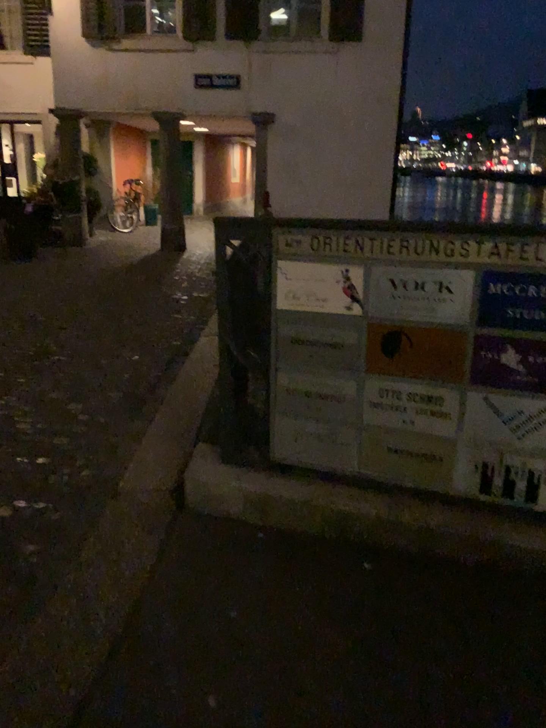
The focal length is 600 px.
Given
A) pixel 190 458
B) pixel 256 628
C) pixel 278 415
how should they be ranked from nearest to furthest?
pixel 256 628
pixel 278 415
pixel 190 458

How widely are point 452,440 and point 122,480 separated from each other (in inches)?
59.9

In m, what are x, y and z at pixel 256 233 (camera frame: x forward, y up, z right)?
(2.21, 0.45, -0.06)

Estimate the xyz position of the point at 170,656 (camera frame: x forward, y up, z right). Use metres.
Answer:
(1.74, -0.87, -0.29)

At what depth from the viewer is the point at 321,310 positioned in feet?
7.07

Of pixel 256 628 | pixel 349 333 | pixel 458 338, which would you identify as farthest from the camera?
pixel 349 333

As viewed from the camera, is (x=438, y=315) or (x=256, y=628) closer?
(x=256, y=628)

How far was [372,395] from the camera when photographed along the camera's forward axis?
2.17 meters

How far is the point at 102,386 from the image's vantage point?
13.7 feet

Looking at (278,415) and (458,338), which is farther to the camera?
(278,415)

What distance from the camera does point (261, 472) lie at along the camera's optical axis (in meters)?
2.45

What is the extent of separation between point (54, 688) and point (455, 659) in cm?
111

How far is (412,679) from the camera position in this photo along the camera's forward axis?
163cm

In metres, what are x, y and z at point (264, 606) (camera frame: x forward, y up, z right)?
(1.94, -0.80, -0.02)

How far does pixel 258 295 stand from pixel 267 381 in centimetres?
69

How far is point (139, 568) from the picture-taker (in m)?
2.19

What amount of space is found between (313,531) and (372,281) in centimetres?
96

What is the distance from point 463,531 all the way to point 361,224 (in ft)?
3.67

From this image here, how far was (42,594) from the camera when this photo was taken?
2098mm

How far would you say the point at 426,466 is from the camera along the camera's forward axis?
7.09ft

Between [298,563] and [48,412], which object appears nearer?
[298,563]

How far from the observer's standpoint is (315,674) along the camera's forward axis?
167 cm

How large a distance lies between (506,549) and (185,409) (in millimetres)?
2115
